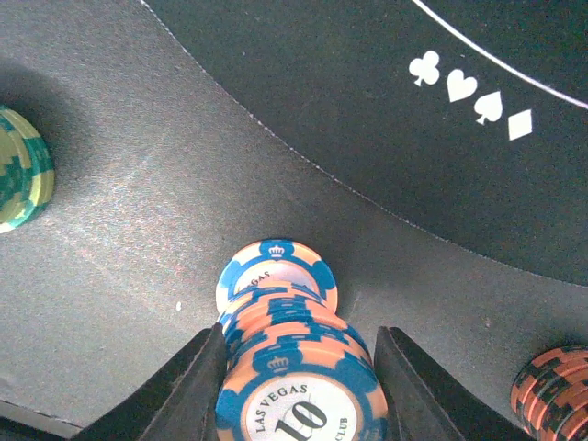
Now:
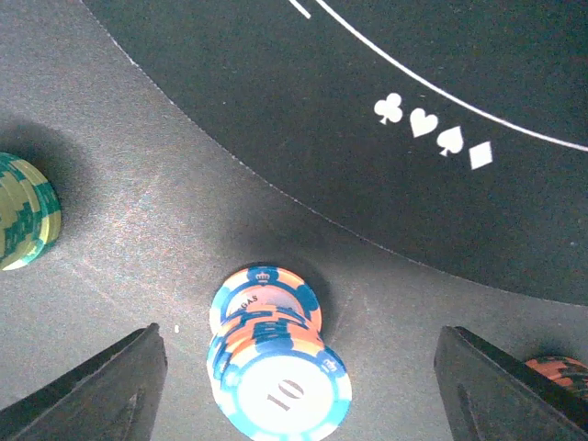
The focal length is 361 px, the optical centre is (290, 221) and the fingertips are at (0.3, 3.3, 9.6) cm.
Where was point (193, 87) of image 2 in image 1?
[209, 34]
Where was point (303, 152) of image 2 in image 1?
[328, 112]
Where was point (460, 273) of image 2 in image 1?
[488, 253]
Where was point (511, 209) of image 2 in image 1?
[549, 185]
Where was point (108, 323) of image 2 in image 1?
[103, 298]
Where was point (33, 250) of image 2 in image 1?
[22, 213]
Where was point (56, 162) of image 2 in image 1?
[50, 114]
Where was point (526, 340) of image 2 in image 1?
[552, 328]
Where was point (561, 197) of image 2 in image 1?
out of view
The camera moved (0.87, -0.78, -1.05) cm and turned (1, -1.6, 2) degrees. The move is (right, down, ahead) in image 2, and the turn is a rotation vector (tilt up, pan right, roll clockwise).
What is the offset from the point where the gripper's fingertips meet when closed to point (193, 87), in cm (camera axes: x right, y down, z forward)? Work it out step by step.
In image 1: (209, 34)
Lens distortion: small
With the camera's turn undone = (209, 34) rotated by (-1, 1.6, -2) degrees = (214, 46)
Disparity in y = 46 - 87 = -41 px
Pixels from centre = 46 - 221 = -175 px
Depth = (focal length * move down - pixels from centre * move ahead) / disparity = (361 * (-0.78) - (-175) * (-1.05)) / (-41) = (-281.58 - 183.75) / (-41) = -465.33 / (-41) = 11.3 cm
Right of the camera = (x - centre x) * depth / focal length = (193 - 290) * 11.3 / 361 = -3.0 cm
Down from the camera = (y - centre y) * depth / focal length = (87 - 221) * 11.3 / 361 = -4.2 cm
Offset = (right, down, depth) - fingertips = (-3.0, -4.2, 11.3) - (0.3, 3.3, 9.6) = (-3.3, -7.5, 1.7) cm
Between the fingers? no
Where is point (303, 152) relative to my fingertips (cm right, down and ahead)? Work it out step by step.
In image 1: (328, 112)
Lens distortion: small
With the camera's turn undone = (328, 112) rotated by (-1, 1.6, -2) degrees = (334, 117)
Disparity in y = 117 - 152 = -35 px
Pixels from centre = 117 - 221 = -104 px
Depth = (focal length * move down - pixels from centre * move ahead) / disparity = (361 * (-0.78) - (-104) * (-1.05)) / (-35) = (-281.58 - 109.2) / (-35) = -390.78 / (-35) = 11.2 cm
Right of the camera = (x - centre x) * depth / focal length = (303 - 290) * 11.2 / 361 = 0.4 cm
Down from the camera = (y - centre y) * depth / focal length = (152 - 221) * 11.2 / 361 = -2.1 cm
Offset = (right, down, depth) - fingertips = (0.4, -2.1, 11.2) - (0.3, 3.3, 9.6) = (0.1, -5.4, 1.6) cm
Between the fingers? no
